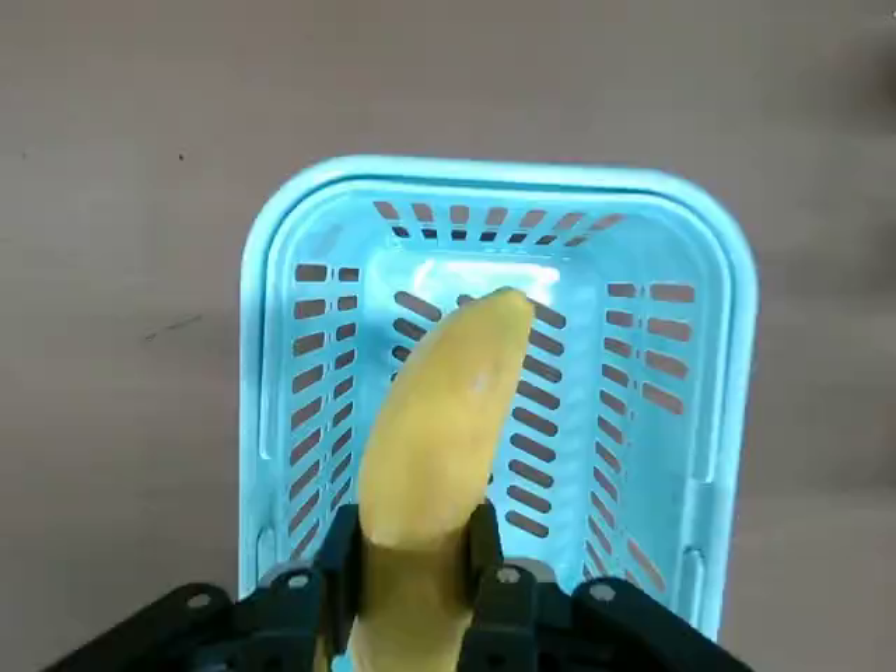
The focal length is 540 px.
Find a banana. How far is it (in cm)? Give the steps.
Location: (427, 458)
Edge pixels: (362, 465), (485, 491)
Span in pixels = √((485 − 362)² + (491 − 465)²) = 126 px
True span ≈ 3.3 cm
Distance = focal length × true span / span in pixels = 540 × 3.3 / 126 = 14.1 cm
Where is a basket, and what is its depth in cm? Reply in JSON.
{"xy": [613, 472], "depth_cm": 31.3}
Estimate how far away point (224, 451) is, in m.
0.369
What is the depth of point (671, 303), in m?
0.244
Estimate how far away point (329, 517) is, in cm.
31.1
